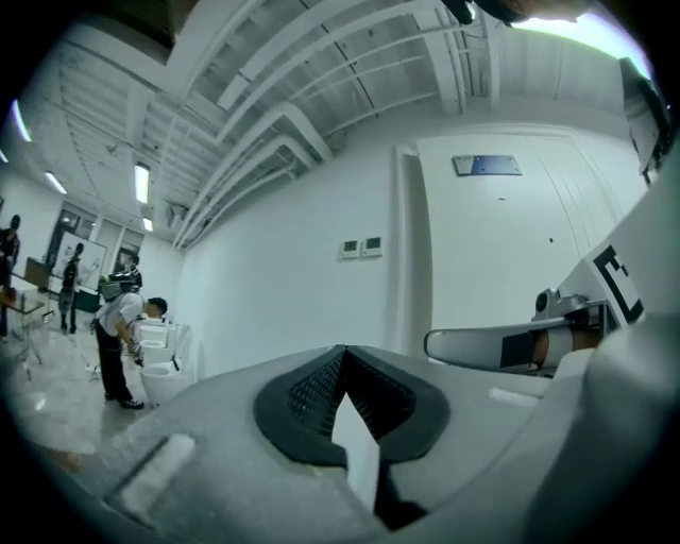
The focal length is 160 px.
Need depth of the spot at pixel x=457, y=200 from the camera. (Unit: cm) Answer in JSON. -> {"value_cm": 44.8}
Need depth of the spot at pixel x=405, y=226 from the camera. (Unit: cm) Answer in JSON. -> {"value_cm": 57.9}
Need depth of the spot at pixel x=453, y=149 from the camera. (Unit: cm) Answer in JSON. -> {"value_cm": 49.1}
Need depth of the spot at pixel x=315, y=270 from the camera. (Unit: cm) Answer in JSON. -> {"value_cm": 76.1}
